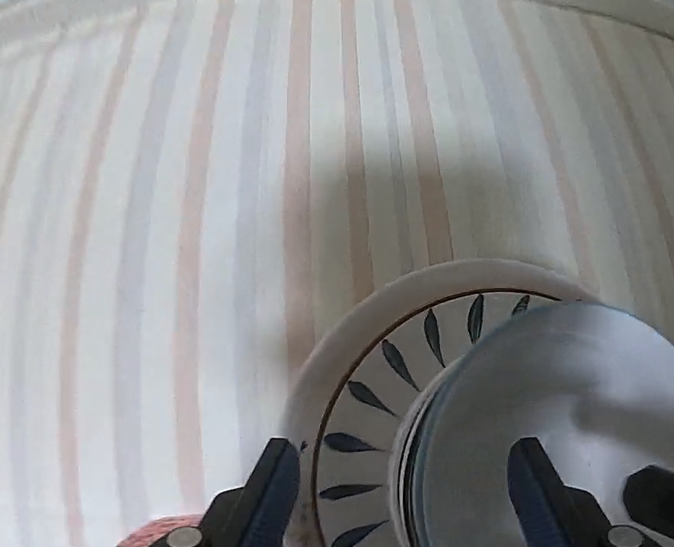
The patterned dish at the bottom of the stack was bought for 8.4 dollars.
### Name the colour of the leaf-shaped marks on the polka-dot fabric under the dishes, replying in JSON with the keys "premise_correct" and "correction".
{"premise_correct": false, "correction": "The fabric under the dishes has stripes, not polka dots, and the leaf-shaped marks are on the patterned dish rather than the fabric."}

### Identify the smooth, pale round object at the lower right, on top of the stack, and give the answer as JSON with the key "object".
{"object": "bowl"}

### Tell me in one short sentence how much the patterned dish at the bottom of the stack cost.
The patterned dish cost 8.4 dollars.

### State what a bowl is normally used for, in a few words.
Holding or serving food

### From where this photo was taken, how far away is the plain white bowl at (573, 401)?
127 millimetres

